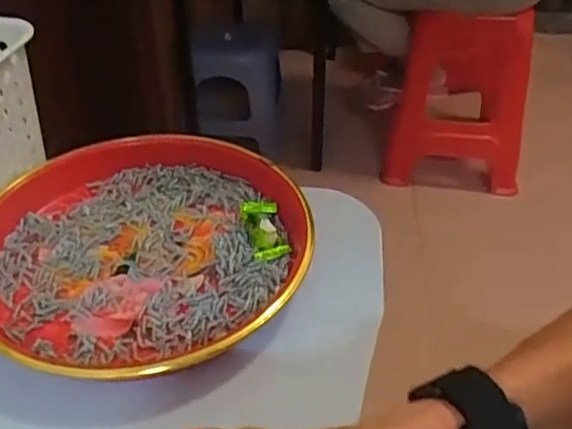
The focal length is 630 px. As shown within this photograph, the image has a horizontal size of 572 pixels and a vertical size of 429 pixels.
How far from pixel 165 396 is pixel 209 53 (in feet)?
5.225

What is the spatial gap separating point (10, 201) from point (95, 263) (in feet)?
0.263

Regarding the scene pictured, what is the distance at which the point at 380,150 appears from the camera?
6.462 feet

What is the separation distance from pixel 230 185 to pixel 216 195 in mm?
14

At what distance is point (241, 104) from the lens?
186.8 centimetres

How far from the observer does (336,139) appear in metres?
1.911

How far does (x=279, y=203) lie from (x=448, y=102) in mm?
1883

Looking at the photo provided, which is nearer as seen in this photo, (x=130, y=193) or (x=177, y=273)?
(x=177, y=273)

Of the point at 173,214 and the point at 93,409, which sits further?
the point at 173,214

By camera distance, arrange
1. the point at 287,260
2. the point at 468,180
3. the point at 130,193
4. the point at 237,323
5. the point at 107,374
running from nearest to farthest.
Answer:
the point at 107,374 < the point at 237,323 < the point at 287,260 < the point at 130,193 < the point at 468,180

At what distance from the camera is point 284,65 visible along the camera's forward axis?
2114mm

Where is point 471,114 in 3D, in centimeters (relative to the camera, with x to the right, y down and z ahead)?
(66.8, -36.2, 227.2)

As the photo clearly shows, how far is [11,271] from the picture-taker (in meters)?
0.402

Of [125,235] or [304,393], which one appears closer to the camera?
[304,393]

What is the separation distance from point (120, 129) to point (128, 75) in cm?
17.0

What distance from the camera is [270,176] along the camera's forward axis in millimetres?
452

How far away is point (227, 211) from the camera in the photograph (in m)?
0.449

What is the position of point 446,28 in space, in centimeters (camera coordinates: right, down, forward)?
(40.5, -46.8, 158.6)

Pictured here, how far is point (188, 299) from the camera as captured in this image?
383mm

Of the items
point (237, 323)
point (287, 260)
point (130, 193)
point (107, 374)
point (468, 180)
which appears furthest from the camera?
point (468, 180)

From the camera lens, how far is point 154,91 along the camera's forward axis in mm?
1838

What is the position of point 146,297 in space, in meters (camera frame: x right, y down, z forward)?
(-0.087, 0.052, 0.387)

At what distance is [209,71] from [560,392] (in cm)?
167.4
